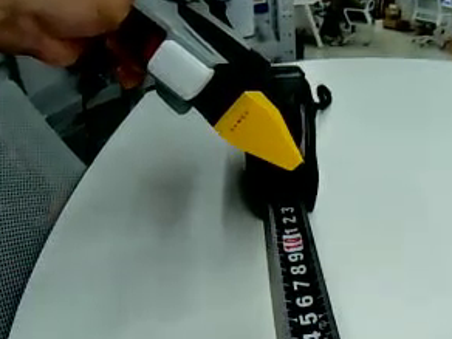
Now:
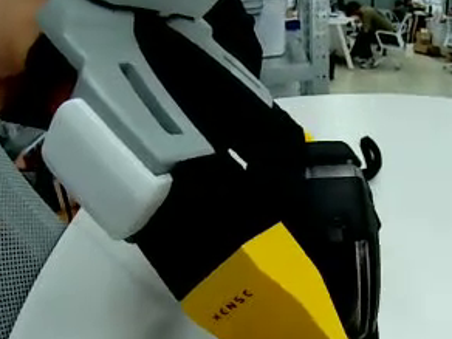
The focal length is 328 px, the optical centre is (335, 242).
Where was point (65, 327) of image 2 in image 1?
[99, 217]
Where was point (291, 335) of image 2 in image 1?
[260, 132]
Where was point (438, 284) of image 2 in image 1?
[367, 163]
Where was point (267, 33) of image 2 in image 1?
[237, 17]
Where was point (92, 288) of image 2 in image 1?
[119, 192]
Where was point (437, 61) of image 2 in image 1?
[406, 35]
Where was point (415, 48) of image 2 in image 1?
[384, 24]
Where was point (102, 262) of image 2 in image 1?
[126, 177]
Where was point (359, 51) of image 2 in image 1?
[328, 30]
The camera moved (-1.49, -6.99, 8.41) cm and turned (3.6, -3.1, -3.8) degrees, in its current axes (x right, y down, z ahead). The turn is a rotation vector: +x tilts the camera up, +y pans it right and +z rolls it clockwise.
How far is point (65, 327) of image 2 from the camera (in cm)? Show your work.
In image 1: (99, 217)
Lens distortion: too large to triangulate
Estimated depth ≈ 14.4 cm
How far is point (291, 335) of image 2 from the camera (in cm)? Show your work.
In image 1: (260, 132)
Lens distortion: too large to triangulate
Estimated depth ≈ 7.6 cm
